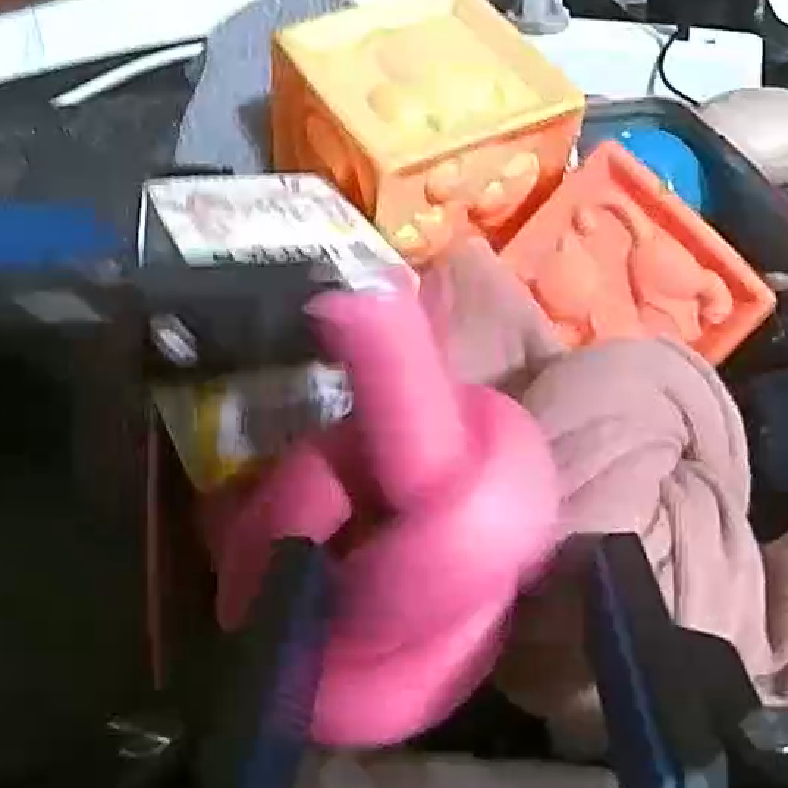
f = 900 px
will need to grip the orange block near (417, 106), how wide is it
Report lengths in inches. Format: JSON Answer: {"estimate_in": 2.8}
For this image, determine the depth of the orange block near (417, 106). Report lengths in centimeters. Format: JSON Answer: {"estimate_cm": 19.3}
